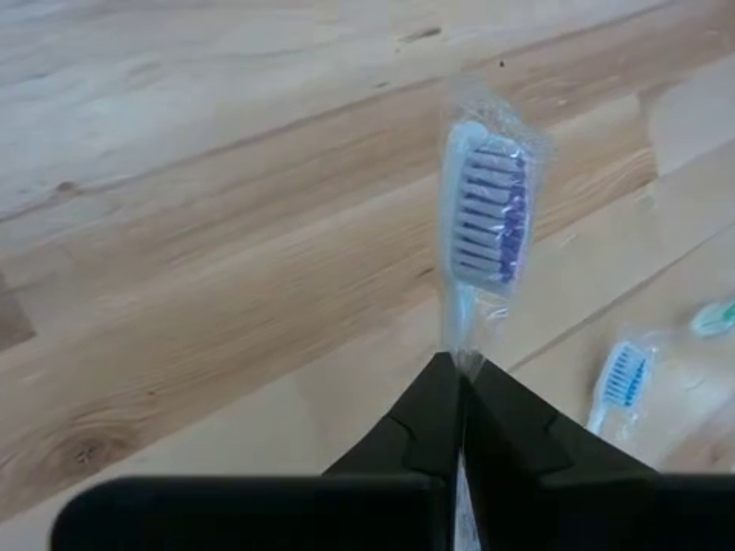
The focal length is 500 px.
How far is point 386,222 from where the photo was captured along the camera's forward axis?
18.4cm

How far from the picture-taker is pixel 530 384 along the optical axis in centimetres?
21.1

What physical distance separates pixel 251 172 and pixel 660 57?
0.21m

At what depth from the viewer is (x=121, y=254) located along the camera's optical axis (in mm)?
154

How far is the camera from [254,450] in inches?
6.67

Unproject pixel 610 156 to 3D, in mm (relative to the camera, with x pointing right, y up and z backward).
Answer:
(114, 56, -224)

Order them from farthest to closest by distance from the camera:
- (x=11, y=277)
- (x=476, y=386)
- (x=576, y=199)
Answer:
(x=576, y=199)
(x=11, y=277)
(x=476, y=386)

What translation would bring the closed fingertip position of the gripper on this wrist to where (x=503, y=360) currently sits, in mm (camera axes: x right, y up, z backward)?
(37, -16, -97)

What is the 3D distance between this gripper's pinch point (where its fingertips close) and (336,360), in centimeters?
7.8

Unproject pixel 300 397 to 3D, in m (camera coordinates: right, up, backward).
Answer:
(-0.023, -0.042, -0.175)

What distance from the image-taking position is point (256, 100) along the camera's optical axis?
0.546ft

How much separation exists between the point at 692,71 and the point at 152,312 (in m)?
0.28

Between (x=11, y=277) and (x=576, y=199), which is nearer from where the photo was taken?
(x=11, y=277)

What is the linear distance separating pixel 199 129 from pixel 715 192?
25.9cm

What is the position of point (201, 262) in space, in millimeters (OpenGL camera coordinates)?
(-52, 4, -162)

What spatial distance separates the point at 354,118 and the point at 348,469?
14.3 centimetres

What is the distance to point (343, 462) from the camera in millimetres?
63

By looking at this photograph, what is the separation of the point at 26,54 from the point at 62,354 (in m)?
0.08

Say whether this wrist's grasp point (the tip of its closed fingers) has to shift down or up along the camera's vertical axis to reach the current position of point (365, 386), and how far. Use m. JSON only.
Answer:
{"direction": "down", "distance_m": 0.021}

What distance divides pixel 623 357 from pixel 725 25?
194 millimetres

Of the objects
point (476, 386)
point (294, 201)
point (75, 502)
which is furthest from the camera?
point (294, 201)

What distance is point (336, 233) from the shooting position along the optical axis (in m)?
0.18

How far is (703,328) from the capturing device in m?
0.25

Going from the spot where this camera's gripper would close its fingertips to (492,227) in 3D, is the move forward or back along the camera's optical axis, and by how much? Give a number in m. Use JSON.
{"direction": "back", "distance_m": 0.018}

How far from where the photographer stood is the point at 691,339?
0.818 ft

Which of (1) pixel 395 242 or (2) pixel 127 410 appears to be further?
(1) pixel 395 242

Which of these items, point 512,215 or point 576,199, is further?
point 576,199
